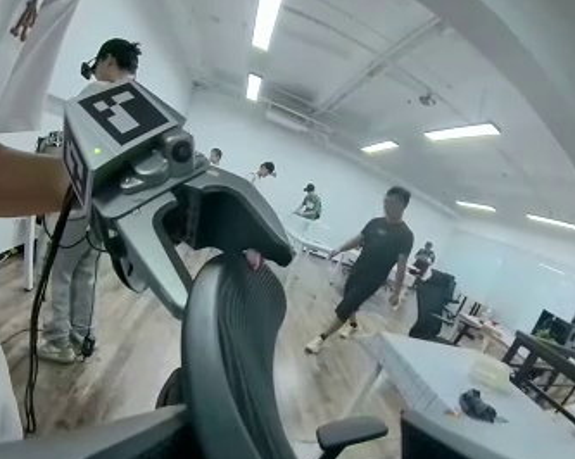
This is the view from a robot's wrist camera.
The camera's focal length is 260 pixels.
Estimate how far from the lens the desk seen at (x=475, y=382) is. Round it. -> Looks like 0.9 m.
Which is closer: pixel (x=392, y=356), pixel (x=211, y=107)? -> The nearer one is pixel (x=392, y=356).
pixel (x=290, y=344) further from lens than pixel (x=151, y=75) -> No
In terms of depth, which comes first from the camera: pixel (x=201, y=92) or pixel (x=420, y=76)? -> It looks like pixel (x=420, y=76) is nearer.
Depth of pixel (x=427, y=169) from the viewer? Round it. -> Depth: 5.9 m.
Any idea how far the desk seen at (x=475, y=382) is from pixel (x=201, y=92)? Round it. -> My estimate is 6.6 m.
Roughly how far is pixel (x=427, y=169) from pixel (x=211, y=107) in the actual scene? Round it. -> I'd say 5.1 m.
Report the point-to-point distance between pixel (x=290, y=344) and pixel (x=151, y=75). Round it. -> About 4.0 m.
